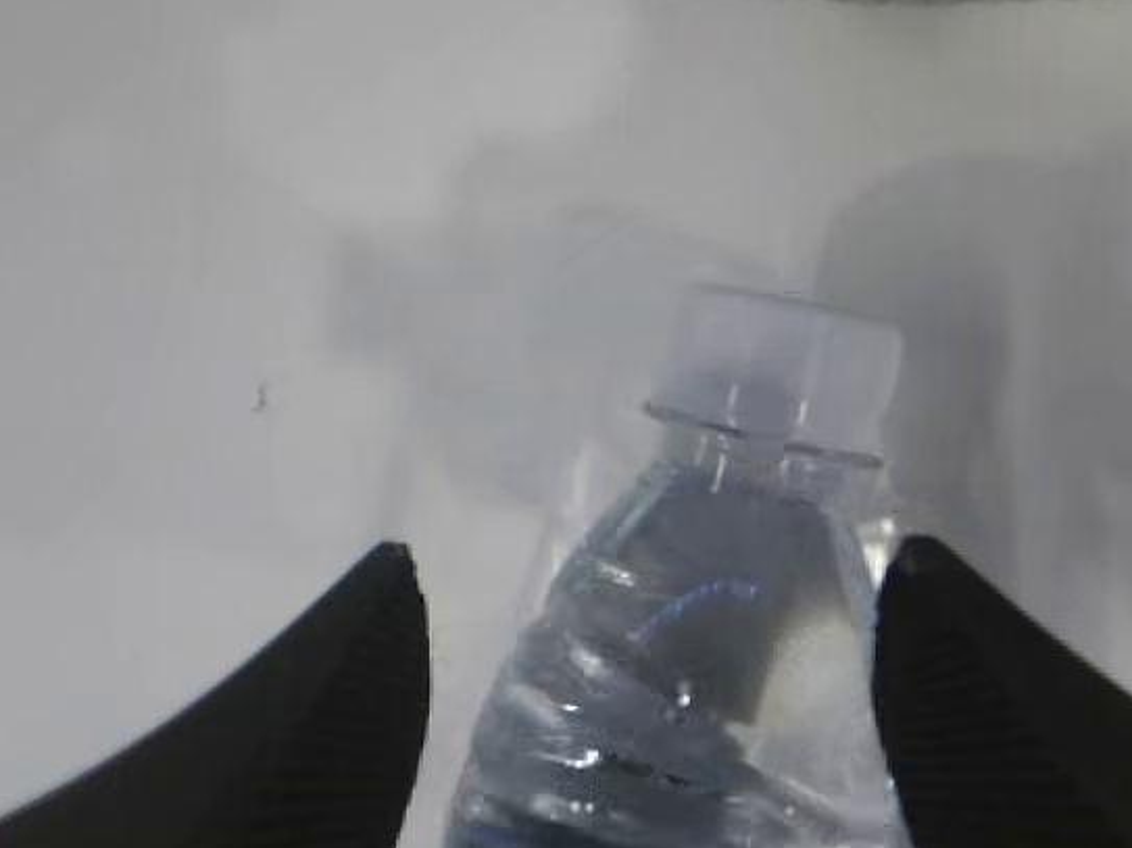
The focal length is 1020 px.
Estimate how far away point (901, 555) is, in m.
0.111
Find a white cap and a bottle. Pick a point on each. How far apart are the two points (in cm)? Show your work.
White cap: at (786, 371), depth ≈ 16.7 cm
Bottle: at (736, 674), depth ≈ 15.2 cm
Gap in the image plane ≈ 4.6 cm
Depth gap = 16.7 − 15.2 = 1.5 cm
Straight-line distance = √(gap in the image plane² + depth gap²) = √(4.6² + 1.5²) = 4.8 cm
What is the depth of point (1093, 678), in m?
0.086
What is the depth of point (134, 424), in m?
0.206
